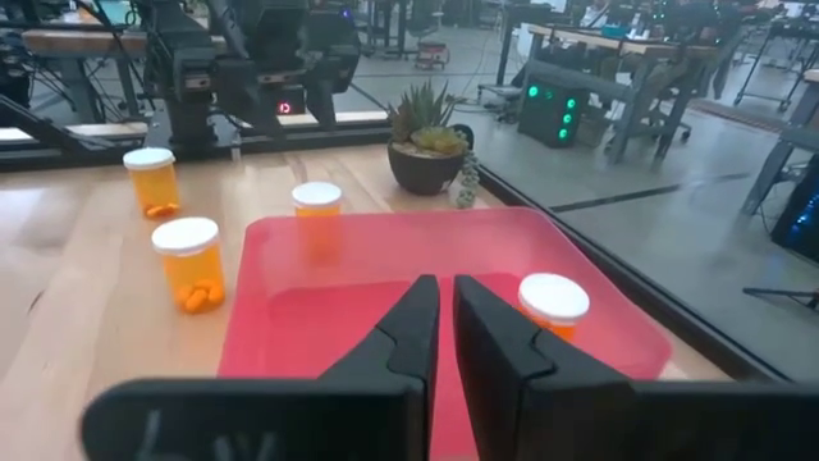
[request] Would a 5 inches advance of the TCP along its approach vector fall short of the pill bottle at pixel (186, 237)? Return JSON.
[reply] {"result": true}
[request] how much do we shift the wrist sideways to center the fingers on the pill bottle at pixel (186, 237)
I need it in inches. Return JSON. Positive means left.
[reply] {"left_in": 6.8}
